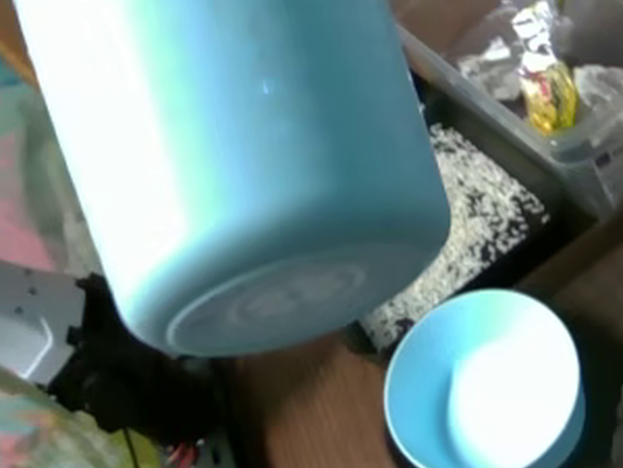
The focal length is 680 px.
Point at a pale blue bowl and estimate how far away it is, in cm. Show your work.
Pixel: (484, 398)
Edges: (385, 390), (580, 390)
Size in the image = 580 - 385 = 195 px
Actual size ~ 11.8 cm
Depth = focal length * actual size / size in the image = 680 * 11.8 / 195 = 41.1 cm
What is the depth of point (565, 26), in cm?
52.7
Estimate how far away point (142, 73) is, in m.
0.101
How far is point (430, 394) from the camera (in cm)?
44.3
